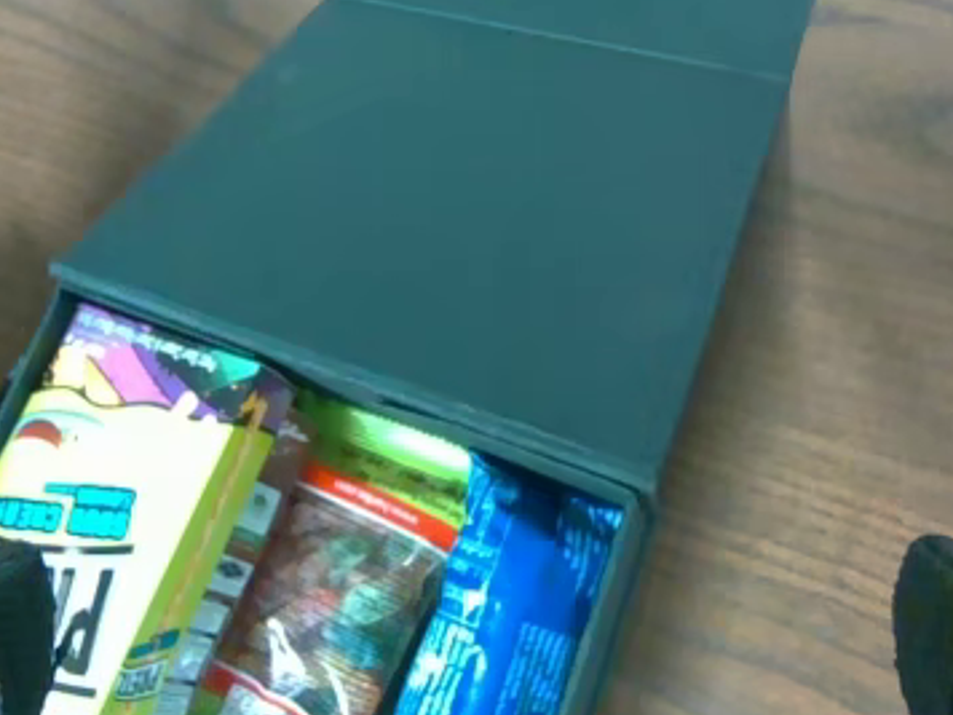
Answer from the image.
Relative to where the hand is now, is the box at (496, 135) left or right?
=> right
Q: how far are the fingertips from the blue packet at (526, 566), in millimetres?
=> 174
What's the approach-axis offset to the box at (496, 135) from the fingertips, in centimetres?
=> 23.8
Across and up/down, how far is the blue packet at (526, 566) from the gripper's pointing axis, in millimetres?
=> right by 19, down by 113
